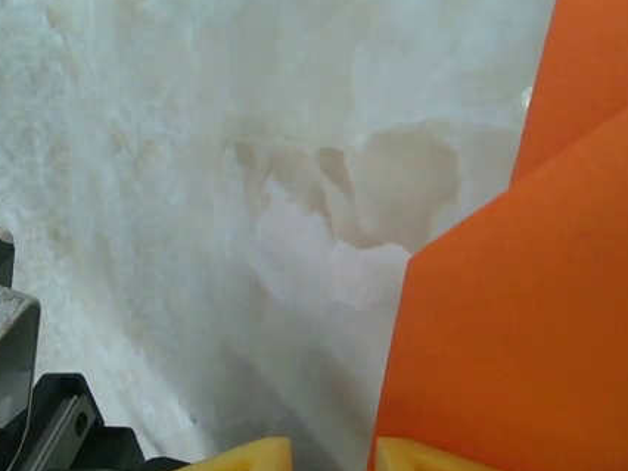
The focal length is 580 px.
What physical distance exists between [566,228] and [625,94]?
0.070 ft

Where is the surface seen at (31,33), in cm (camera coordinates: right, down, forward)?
(-14.6, -10.5, 30.3)

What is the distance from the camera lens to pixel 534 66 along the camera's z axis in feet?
0.287

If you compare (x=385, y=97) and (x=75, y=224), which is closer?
(x=385, y=97)

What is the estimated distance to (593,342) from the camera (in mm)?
74

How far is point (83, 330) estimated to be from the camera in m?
0.294

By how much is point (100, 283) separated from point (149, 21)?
0.124 m

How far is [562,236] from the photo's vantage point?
0.075 metres

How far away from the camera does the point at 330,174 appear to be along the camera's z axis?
0.421 feet

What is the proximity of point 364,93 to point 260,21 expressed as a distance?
42 mm

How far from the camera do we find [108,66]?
22.5 centimetres

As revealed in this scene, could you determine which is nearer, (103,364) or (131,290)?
(131,290)

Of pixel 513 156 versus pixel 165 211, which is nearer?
pixel 513 156

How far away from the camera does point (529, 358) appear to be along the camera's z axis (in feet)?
0.260

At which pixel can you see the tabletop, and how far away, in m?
[229,108], 0.158 m

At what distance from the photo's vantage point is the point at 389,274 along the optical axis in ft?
0.386

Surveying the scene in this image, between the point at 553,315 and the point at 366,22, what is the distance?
2.69 inches

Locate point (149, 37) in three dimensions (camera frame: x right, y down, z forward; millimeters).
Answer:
(-54, -65, 192)
